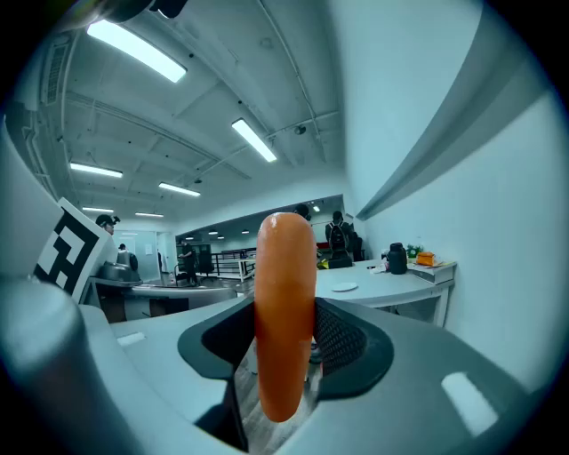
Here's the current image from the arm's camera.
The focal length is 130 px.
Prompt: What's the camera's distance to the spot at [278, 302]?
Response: Estimated at 0.08 m.

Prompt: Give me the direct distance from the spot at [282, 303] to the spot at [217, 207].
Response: The distance is about 5.10 m.

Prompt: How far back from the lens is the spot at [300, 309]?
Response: Maybe 0.08 m.

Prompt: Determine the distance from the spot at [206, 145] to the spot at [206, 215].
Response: Close to 2.94 m.

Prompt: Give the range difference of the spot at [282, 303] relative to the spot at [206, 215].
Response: Roughly -4.60 m.

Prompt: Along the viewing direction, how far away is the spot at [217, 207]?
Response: About 4.49 m from the camera.

